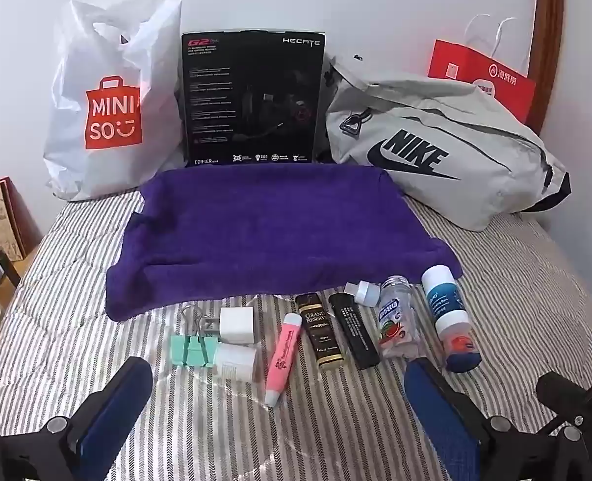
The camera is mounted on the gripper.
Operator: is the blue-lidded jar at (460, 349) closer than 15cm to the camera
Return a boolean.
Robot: false
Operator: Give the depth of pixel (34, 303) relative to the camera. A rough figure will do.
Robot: ~24cm
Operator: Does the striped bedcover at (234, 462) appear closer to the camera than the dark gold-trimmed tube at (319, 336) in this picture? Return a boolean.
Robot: true
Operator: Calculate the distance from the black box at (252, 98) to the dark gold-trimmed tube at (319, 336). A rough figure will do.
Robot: ~35cm
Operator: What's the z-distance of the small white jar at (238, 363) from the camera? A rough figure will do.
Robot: ~20cm
